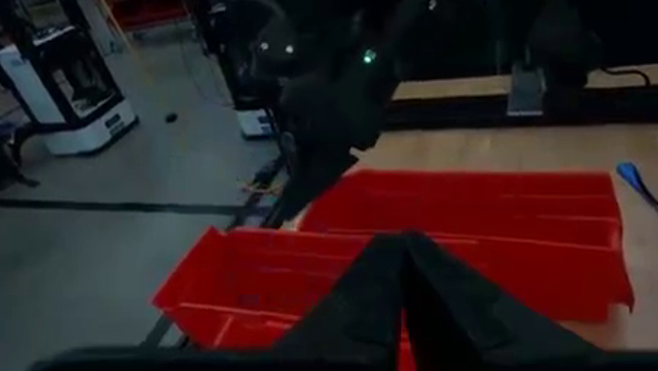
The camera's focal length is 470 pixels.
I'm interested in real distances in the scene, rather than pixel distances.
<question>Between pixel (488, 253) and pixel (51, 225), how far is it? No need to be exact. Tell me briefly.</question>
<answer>Between pixel (51, 225) and pixel (488, 253), the distance is 308cm.</answer>
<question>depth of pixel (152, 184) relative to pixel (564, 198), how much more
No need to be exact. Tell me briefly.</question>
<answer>Pixel (152, 184) sits deeper in the scene than pixel (564, 198), by 253cm.</answer>
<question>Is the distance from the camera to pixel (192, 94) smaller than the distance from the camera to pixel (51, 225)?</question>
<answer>No.</answer>
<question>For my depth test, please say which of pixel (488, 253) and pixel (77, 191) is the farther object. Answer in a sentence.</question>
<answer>Looking at pixel (488, 253) and pixel (77, 191), the one further back is pixel (77, 191).</answer>
